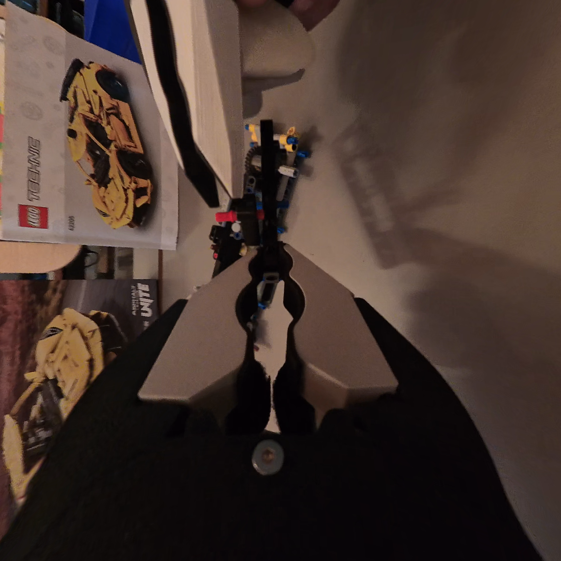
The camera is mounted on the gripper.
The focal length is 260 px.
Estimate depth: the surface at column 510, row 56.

4.9 in

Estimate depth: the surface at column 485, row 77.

5.2 in

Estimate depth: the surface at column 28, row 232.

11.6 in

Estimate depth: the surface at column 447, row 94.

5.6 in

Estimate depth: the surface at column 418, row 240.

6.1 in

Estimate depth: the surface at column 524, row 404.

4.9 in

